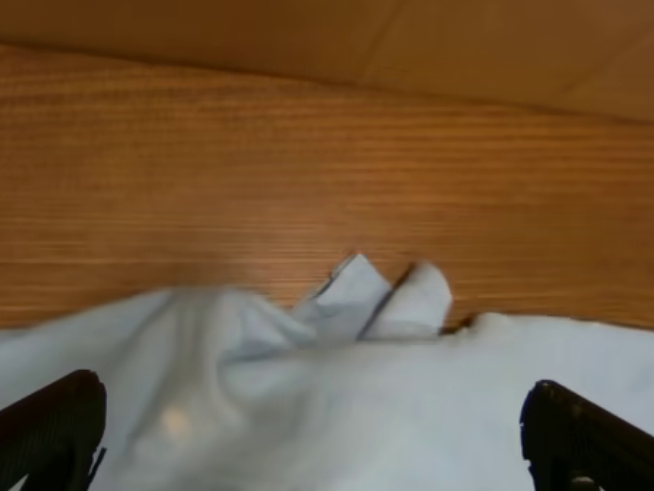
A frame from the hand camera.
**Say whether the fabric at pixel (321, 396) is less than 6.7cm from the pincer tips.**
No

